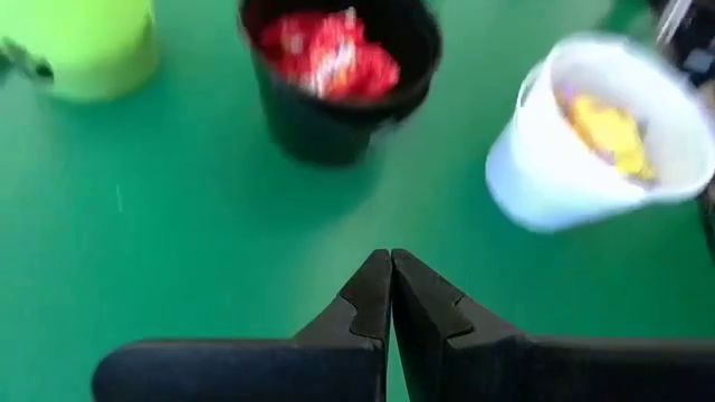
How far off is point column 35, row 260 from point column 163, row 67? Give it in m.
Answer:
0.19 metres
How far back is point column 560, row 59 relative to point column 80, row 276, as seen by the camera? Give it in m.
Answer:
0.05 metres
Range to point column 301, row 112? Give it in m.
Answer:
0.23 metres
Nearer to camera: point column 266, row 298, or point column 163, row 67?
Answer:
point column 266, row 298
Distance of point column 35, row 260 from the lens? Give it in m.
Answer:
0.25 metres
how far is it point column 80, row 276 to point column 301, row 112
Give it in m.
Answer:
0.19 metres
